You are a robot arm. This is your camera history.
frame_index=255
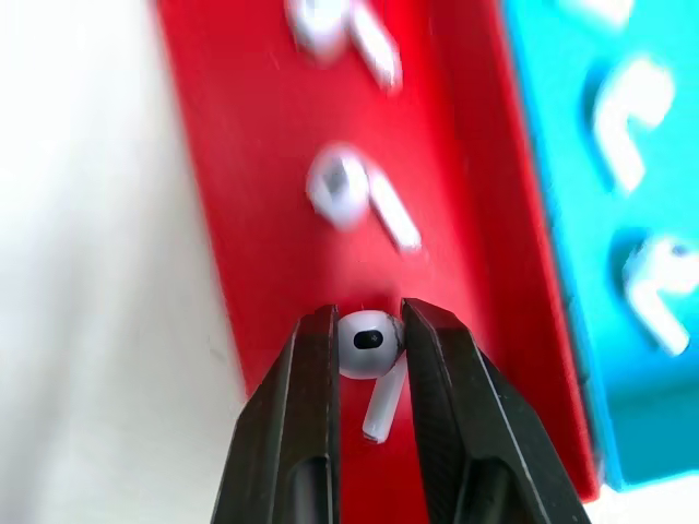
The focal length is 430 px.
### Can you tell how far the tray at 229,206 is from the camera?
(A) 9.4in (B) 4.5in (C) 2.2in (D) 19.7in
(B)

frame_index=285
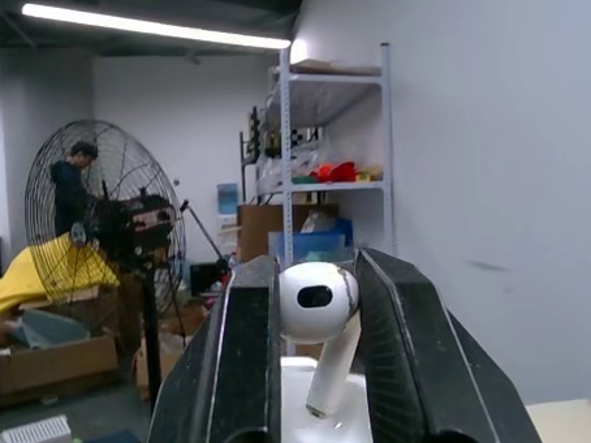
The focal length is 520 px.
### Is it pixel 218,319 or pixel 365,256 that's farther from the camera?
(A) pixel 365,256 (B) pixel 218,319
(A)

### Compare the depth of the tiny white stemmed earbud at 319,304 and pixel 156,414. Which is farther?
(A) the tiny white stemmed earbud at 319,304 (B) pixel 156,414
(A)

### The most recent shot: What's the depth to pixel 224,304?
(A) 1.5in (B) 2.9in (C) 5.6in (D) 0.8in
(B)

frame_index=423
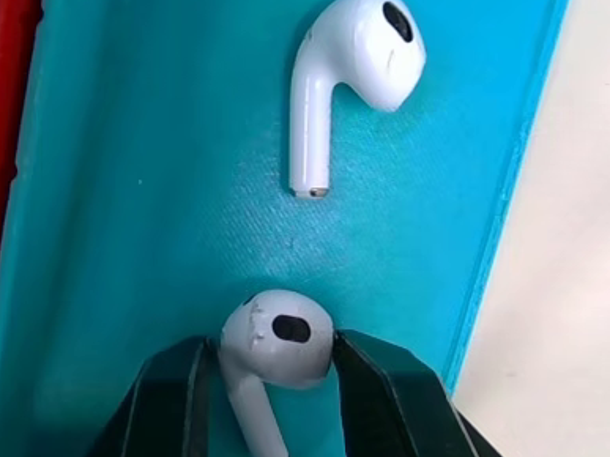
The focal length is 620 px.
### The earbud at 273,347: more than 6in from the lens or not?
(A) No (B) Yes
(A)

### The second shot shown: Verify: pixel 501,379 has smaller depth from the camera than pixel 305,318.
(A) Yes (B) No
(A)

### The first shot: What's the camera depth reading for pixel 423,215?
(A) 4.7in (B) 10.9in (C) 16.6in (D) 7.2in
(A)

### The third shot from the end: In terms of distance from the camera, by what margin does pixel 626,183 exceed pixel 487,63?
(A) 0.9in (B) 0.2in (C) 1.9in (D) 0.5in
(A)

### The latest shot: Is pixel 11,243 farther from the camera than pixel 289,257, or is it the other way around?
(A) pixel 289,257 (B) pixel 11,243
(A)

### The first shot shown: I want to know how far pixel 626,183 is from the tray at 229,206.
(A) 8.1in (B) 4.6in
(B)

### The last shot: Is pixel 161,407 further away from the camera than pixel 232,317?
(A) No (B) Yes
(A)

